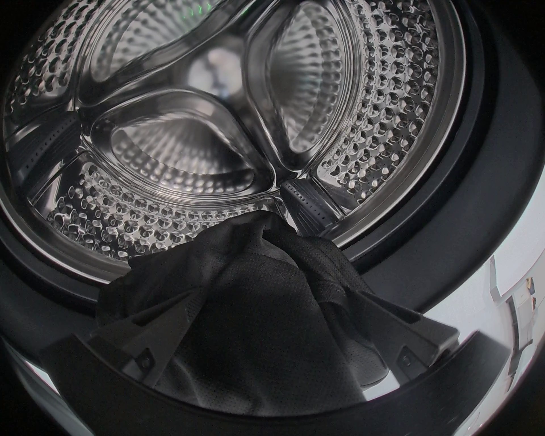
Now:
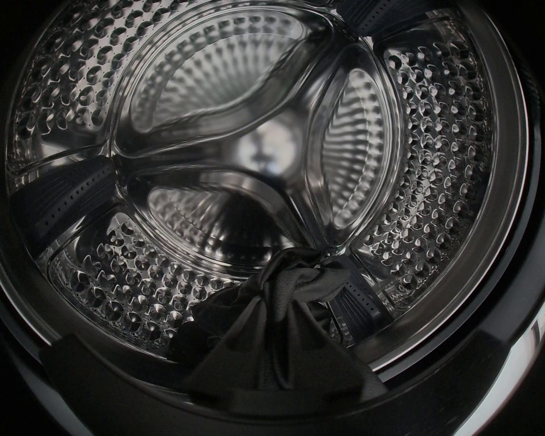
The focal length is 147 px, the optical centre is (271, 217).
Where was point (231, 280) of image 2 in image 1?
[192, 207]
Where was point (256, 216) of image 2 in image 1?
[210, 140]
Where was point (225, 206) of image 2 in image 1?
[180, 133]
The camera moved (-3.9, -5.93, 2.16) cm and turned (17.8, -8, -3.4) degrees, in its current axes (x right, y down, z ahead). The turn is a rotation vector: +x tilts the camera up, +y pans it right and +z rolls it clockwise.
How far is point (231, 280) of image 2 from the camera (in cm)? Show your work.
In image 1: (192, 207)
Lens distortion: too large to triangulate
Depth by eye ~ 28.2 cm
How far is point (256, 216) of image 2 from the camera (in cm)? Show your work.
In image 1: (210, 140)
Lens distortion: too large to triangulate
Depth by eye ~ 24.8 cm
